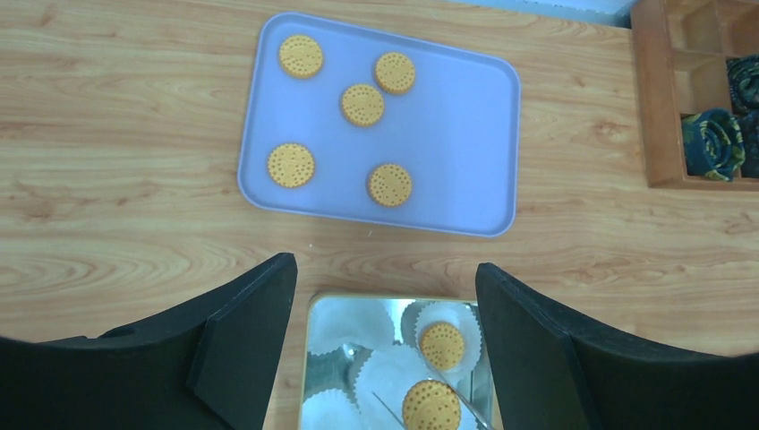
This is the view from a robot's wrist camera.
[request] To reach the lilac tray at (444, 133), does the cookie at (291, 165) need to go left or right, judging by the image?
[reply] right
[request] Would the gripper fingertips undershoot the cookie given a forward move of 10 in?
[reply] no
